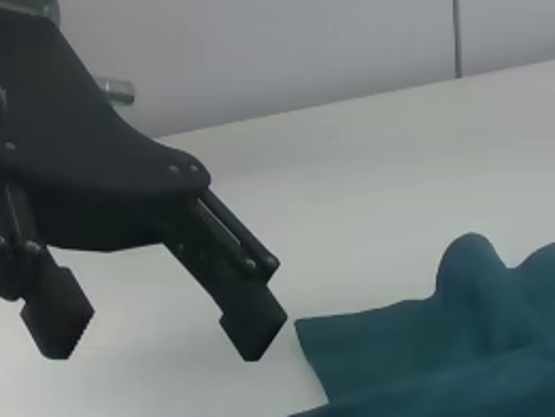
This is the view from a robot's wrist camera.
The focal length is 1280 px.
**Question:** Which one is more distant from the lens: the spot at pixel (330, 113) or the spot at pixel (543, 388)? Answer in a sentence.
**Answer:** From the camera's viewpoint, the farther of the spot at pixel (330, 113) and the spot at pixel (543, 388) is the spot at pixel (330, 113).

**Question:** Which one is more distant from the lens: the spot at pixel (317, 137) or the spot at pixel (532, 284)? Answer in a sentence.
**Answer:** From the camera's viewpoint, the farther of the spot at pixel (317, 137) and the spot at pixel (532, 284) is the spot at pixel (317, 137).

**Question:** Which one is more distant from the lens: the spot at pixel (141, 398) or the spot at pixel (337, 7)? Answer in a sentence.
**Answer:** From the camera's viewpoint, the farther of the spot at pixel (141, 398) and the spot at pixel (337, 7) is the spot at pixel (337, 7).

**Question:** Tell me the distance between the spot at pixel (317, 137) and the spot at pixel (526, 320). Answer in a sentence.
**Answer:** Taking depth into account, the spot at pixel (317, 137) and the spot at pixel (526, 320) are 0.270 metres apart.

**Question:** how far the spot at pixel (141, 398) from the spot at pixel (543, 388)
Answer in a sentence.
**Answer:** The Euclidean distance from the spot at pixel (141, 398) to the spot at pixel (543, 388) measures 0.170 metres.

**Question:** How far is the spot at pixel (526, 320) from me, looking through this camera? Answer in a sentence.
**Answer:** From where the picture was taken, the spot at pixel (526, 320) is about 0.541 metres away.

